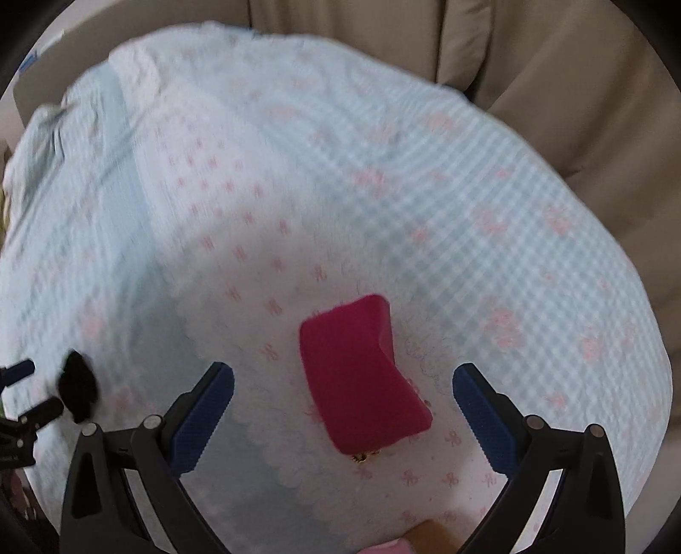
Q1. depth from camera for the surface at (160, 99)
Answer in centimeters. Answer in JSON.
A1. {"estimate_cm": 32.6}

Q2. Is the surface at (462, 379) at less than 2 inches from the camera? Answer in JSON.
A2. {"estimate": false}

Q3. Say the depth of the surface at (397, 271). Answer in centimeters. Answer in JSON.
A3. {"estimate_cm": 20.9}

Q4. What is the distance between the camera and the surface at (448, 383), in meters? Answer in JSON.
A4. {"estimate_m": 0.176}

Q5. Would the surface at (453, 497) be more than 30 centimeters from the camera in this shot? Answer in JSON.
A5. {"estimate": false}

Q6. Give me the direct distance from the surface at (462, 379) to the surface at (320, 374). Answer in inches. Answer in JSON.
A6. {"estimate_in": 3.2}

